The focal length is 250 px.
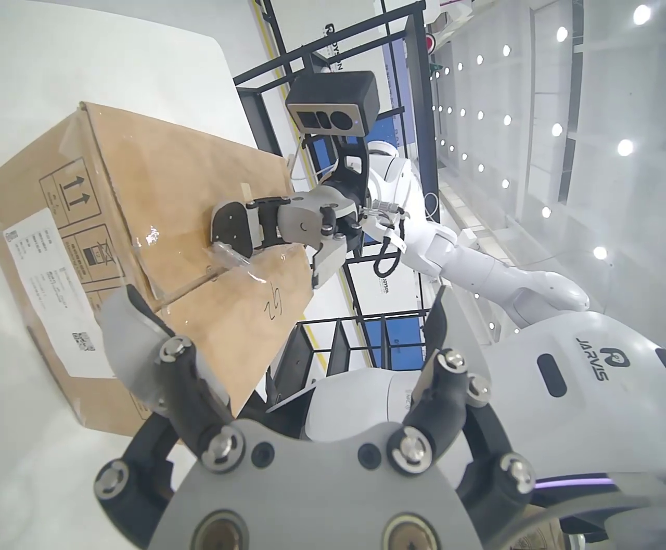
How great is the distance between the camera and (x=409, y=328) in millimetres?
3272

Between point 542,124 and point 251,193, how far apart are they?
544.2cm

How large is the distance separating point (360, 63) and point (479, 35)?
364.0 centimetres

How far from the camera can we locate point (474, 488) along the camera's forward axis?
62mm

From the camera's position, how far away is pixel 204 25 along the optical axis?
1.480m

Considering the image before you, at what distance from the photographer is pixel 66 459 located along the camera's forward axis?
208 mm

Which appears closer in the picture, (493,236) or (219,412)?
(219,412)

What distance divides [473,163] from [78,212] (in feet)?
21.977

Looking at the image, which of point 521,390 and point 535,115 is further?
point 535,115

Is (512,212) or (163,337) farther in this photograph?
(512,212)

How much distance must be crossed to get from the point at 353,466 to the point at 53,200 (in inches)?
8.43

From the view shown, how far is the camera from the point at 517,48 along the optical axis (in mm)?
3494

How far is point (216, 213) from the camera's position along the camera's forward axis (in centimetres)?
20.9

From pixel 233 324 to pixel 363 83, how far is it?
0.216 m

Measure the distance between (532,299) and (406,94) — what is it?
281.3 centimetres

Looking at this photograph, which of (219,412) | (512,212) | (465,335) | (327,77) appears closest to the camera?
(219,412)

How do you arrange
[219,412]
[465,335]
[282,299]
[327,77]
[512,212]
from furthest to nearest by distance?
[512,212] → [282,299] → [327,77] → [465,335] → [219,412]

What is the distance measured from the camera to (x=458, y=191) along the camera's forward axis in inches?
221.81

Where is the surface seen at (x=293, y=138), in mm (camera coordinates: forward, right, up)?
(2717, -280, 1556)

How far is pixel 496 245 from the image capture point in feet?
15.629

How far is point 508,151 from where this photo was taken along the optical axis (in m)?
4.351

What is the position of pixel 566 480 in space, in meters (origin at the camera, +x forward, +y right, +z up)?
(0.274, 0.311, -0.252)

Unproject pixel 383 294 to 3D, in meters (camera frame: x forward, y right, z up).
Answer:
(3.846, 1.005, -0.234)
